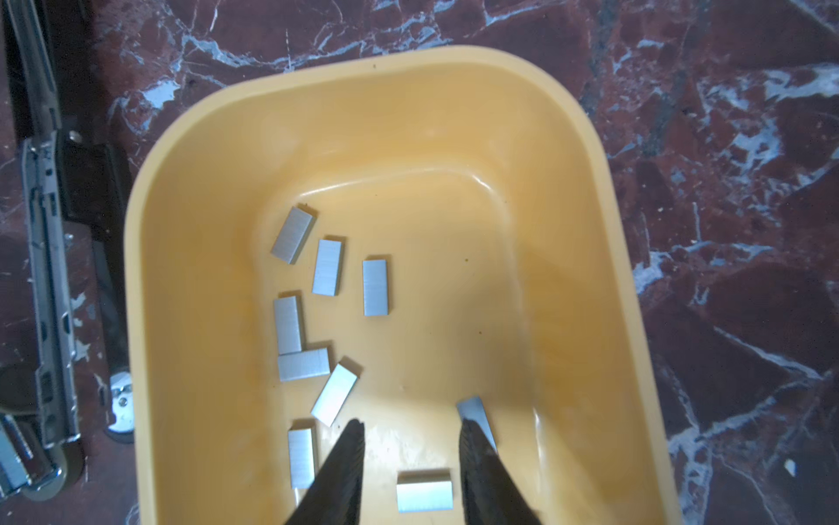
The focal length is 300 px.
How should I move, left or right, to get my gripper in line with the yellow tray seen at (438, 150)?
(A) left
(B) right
B
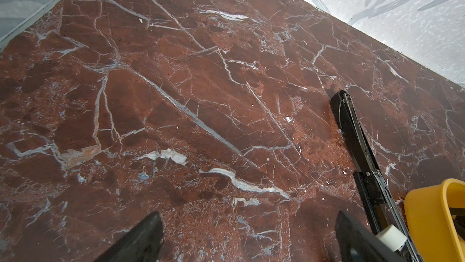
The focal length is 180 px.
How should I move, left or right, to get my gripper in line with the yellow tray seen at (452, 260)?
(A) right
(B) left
A
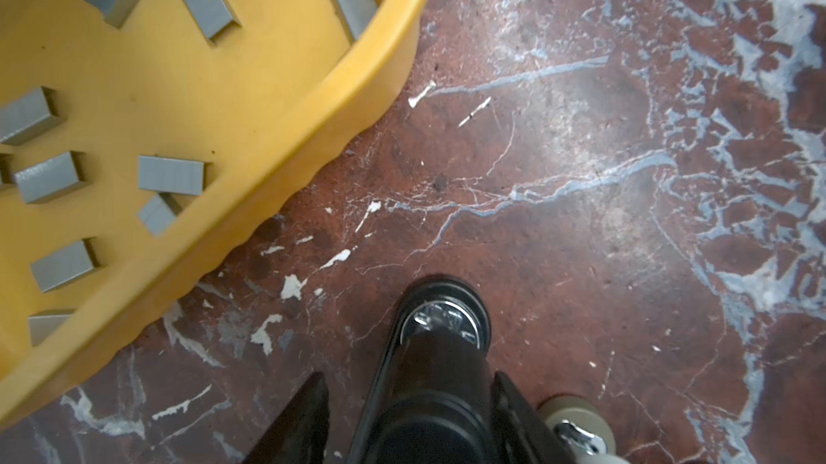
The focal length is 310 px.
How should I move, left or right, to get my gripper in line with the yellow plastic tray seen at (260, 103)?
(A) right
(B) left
B
